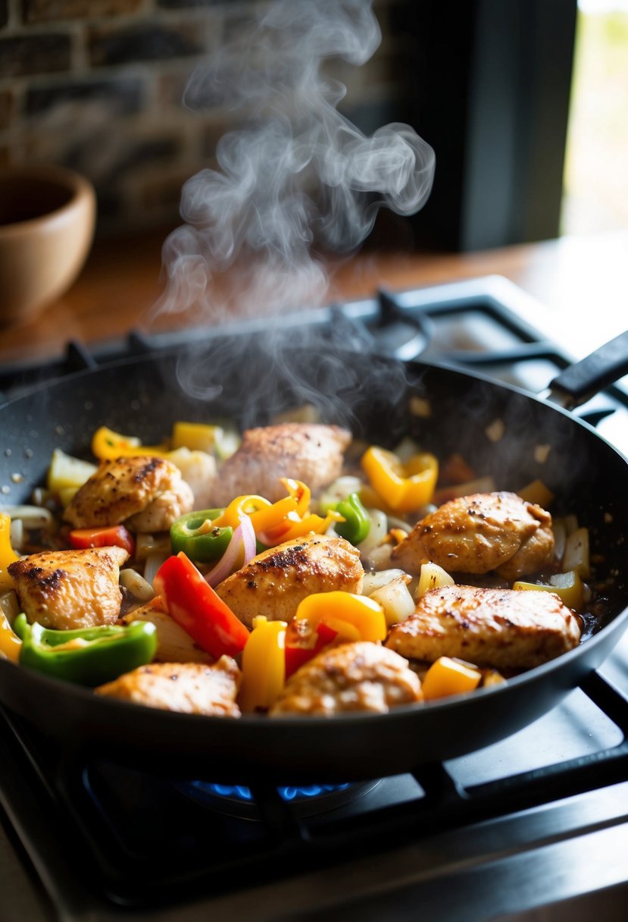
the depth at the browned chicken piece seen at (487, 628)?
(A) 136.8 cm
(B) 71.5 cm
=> B
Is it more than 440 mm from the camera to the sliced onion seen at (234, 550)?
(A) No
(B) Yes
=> B
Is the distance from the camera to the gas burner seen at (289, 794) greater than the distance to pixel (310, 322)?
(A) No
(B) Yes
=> A
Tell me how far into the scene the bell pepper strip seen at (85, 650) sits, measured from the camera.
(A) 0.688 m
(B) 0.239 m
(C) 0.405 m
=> A
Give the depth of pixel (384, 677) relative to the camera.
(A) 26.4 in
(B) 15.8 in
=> A
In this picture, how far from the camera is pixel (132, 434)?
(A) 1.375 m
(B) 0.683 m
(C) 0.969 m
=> C
